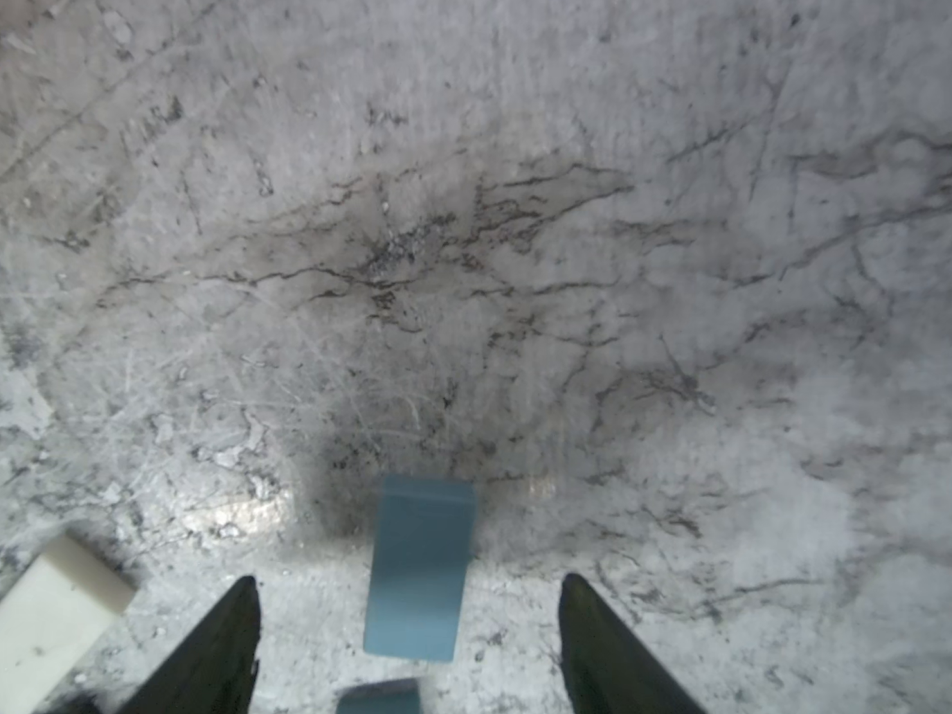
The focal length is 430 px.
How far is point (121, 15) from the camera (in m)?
0.099
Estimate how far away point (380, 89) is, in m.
0.103
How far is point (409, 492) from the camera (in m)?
0.109
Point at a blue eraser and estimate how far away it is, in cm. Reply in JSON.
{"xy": [418, 565], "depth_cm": 11.1}
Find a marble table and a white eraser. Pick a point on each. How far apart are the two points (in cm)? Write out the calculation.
Marble table: pixel (411, 251), depth ≈ 10.9 cm
White eraser: pixel (40, 624), depth ≈ 11.3 cm
Offset in the image plane ≈ 13.2 cm
Depth offset = 11.3 − 10.9 = 0.4 cm
Straight-line distance = √(offset in the image plane² + depth offset²) = √(13.2² + 0.4²) = 13.2 cm
